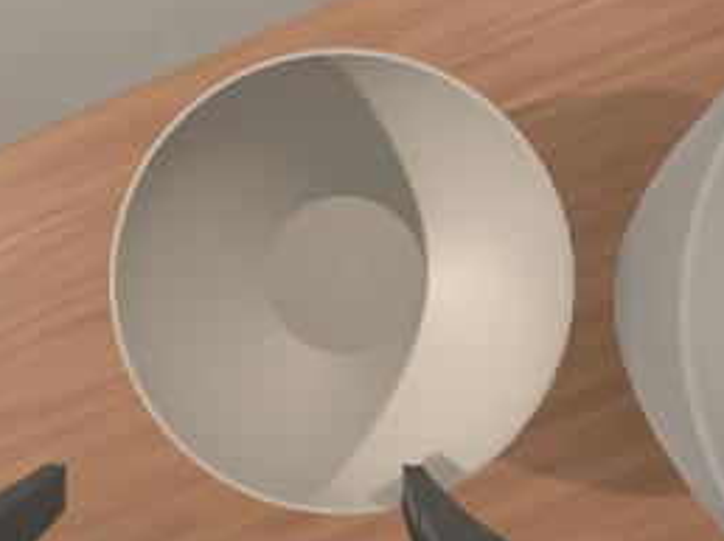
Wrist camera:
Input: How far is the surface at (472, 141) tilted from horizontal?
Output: ~60 deg
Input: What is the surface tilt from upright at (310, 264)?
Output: ~90 deg
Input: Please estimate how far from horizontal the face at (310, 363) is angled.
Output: ~38 deg
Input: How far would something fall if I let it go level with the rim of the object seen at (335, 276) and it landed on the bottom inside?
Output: ~4.8 centimetres
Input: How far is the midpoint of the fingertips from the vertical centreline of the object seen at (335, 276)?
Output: ~5.5 centimetres
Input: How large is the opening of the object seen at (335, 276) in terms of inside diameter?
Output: ~12.9 centimetres
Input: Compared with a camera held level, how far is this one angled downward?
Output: ~89 deg
